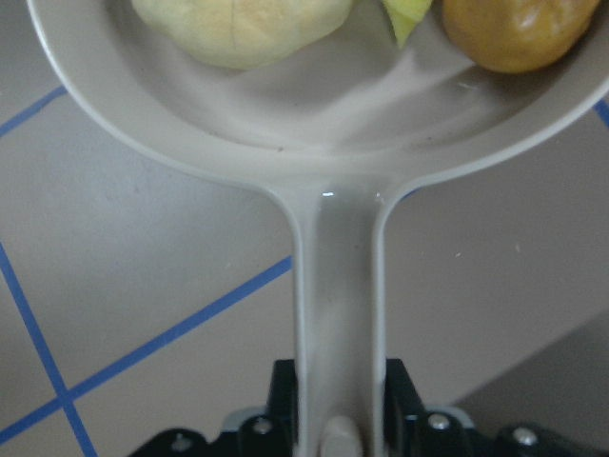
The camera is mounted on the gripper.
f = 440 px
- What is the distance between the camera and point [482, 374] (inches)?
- ~12.6 in
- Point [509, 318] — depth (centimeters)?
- ~32.1 cm
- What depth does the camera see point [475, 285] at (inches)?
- ~12.9 in
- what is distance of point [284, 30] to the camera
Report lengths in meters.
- ~0.186 m
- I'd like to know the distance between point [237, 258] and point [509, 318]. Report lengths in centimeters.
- ~21.0 cm
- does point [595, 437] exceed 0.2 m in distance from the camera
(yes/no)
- Yes
